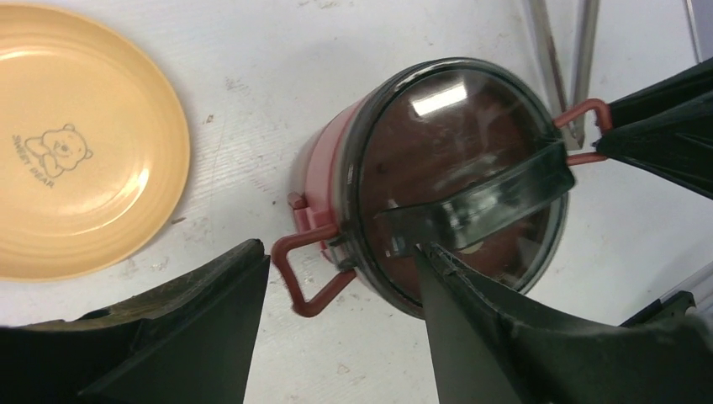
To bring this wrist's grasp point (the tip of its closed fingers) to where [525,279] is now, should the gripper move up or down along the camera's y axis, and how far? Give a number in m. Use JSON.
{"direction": "down", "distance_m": 0.026}

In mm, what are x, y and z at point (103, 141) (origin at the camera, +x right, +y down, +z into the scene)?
(-203, -52, 291)

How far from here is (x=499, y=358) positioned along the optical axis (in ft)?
0.213

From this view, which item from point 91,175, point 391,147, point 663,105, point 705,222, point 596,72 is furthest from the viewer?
point 705,222

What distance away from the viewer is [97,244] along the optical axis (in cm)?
29.1

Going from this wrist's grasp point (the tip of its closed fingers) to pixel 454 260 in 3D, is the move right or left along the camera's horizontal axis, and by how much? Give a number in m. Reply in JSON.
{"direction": "right", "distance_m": 0.037}

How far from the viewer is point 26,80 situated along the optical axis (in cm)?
27.3

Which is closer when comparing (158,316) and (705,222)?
(158,316)

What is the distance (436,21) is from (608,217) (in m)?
0.340

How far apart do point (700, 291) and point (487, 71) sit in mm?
607

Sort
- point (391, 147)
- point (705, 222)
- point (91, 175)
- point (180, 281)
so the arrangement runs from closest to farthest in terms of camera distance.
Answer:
point (180, 281) → point (391, 147) → point (91, 175) → point (705, 222)

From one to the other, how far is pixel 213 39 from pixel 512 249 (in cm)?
29.6

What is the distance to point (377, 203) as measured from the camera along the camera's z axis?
0.576 feet

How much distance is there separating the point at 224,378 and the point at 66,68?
0.302 m

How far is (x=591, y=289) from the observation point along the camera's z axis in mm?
475

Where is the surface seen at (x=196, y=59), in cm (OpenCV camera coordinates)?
(-13.8, -12.8, 31.4)

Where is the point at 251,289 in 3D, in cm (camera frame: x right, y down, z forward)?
(-3.6, 2.9, 12.6)

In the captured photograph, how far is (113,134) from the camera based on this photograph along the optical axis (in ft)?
0.962

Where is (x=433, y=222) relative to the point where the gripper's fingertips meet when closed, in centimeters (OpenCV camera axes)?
(4.0, -1.0, 1.1)

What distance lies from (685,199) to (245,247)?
656mm

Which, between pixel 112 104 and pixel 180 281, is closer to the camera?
pixel 180 281

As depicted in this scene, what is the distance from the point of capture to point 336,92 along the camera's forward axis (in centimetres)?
35.6

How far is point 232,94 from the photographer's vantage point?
12.81 inches

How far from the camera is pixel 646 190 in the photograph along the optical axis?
49.8 cm

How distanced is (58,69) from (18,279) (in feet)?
0.527

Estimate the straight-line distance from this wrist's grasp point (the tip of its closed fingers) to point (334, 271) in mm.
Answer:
220
